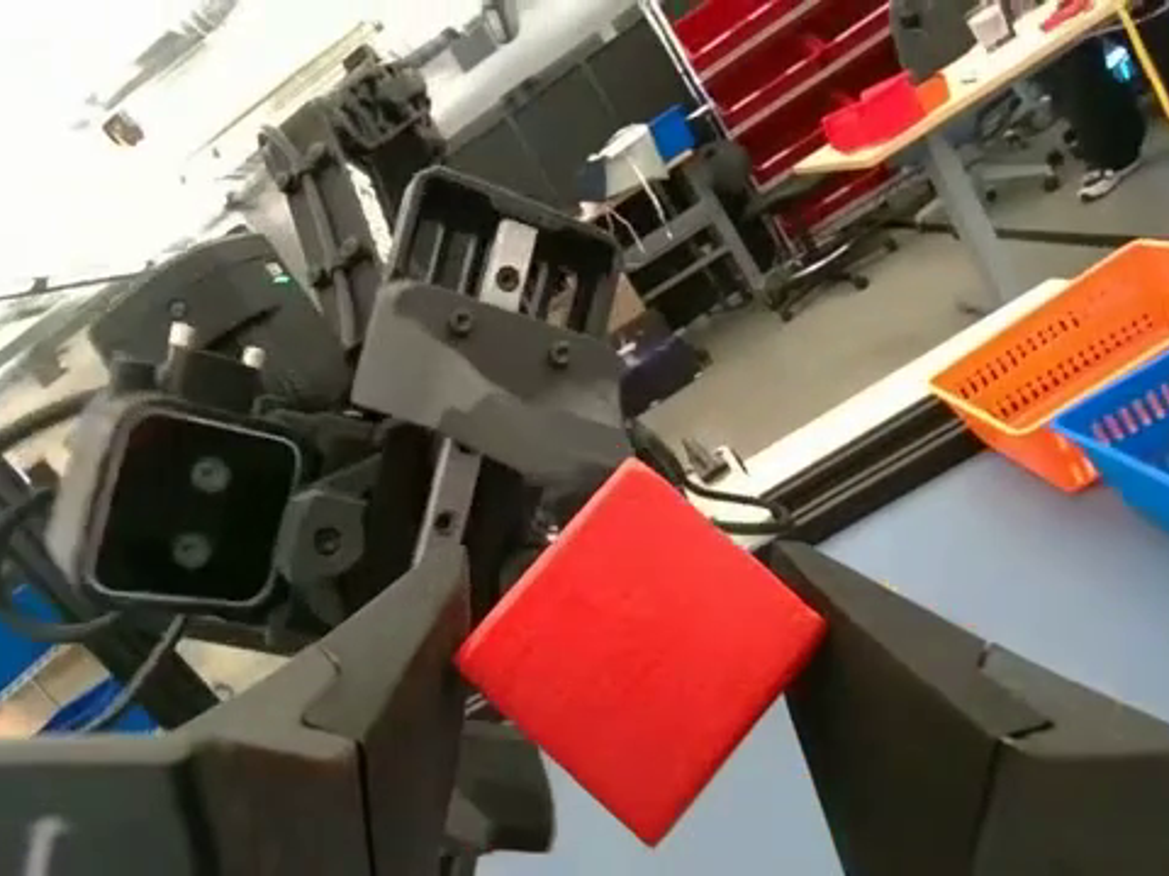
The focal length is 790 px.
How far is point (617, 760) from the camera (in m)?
0.08
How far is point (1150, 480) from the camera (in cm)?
32.2
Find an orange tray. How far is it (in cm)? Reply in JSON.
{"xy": [1162, 288], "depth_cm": 46.1}
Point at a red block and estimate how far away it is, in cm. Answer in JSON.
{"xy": [644, 643], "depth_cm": 8.4}
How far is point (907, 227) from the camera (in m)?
3.67
